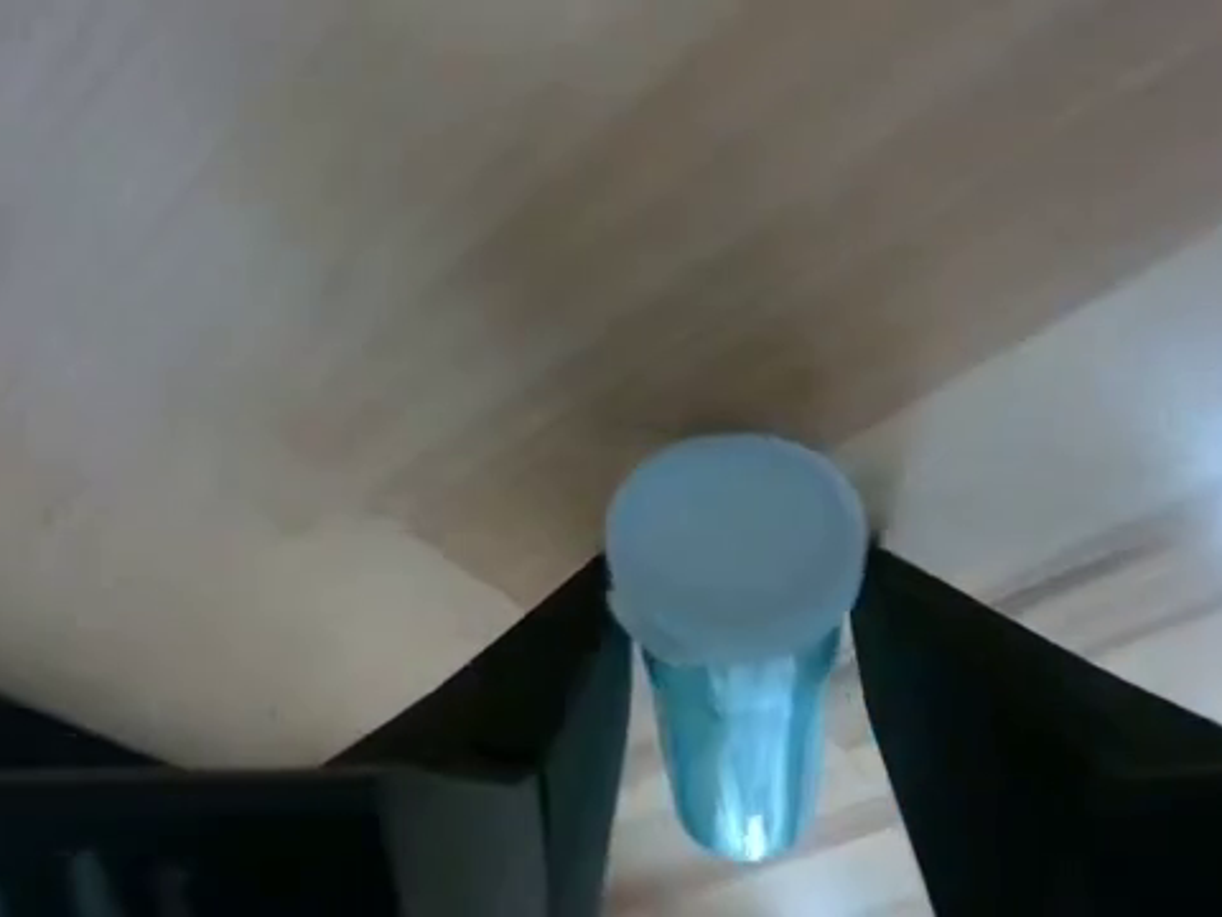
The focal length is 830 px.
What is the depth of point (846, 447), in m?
0.093
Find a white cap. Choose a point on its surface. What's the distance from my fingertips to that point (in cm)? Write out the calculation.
Where the fingertips would meet: at (764, 592), depth ≈ 10.9 cm
White cap: at (734, 513), depth ≈ 8.5 cm
Forward = object depth − fingertip depth = 8.5 − 10.9 = -2.4 cm
Right of the fingertips ≈ -0.5 cm
Down from the fingertips ≈ -1.2 cm
Straight-line distance = √(forward² + right² + down²) = √((-2.4)² + (-0.5)² + (-1.2)²) = 2.7 cm
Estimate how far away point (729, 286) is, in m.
0.080
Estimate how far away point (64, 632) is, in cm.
11.9
